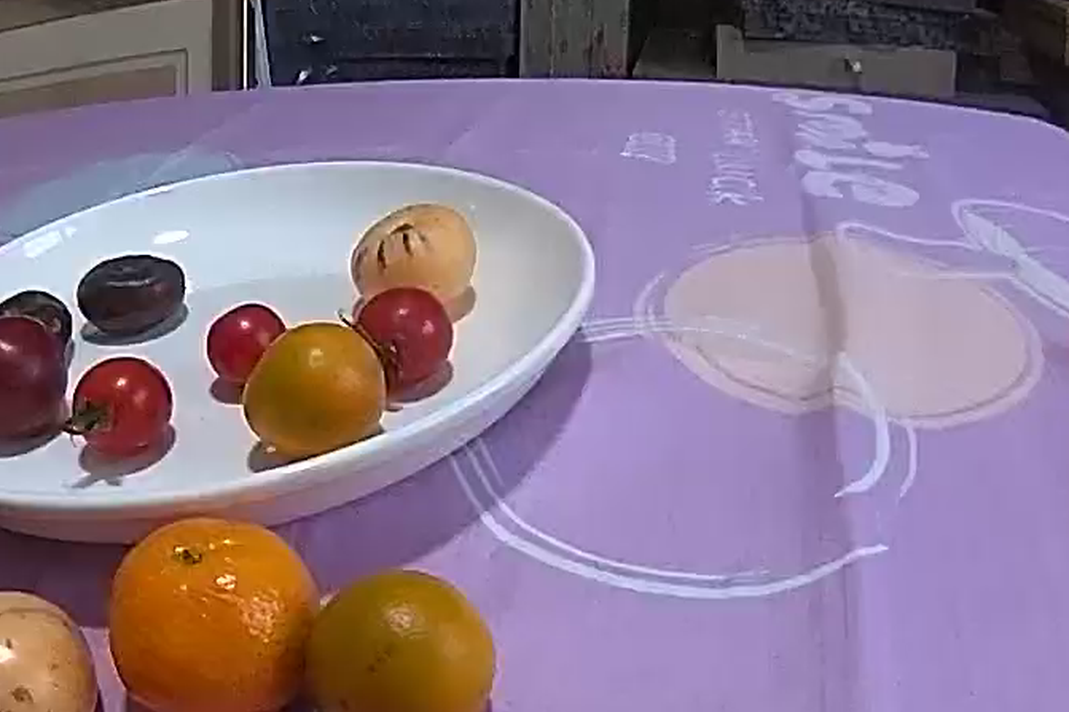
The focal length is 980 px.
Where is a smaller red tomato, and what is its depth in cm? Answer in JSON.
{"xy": [121, 403], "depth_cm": 27.5}
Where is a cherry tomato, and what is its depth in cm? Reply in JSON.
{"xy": [403, 325], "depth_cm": 29.8}
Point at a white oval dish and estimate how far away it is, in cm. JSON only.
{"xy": [271, 231], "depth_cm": 42.0}
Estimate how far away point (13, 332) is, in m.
0.29
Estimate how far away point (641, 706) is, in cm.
21.2
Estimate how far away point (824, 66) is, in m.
1.23
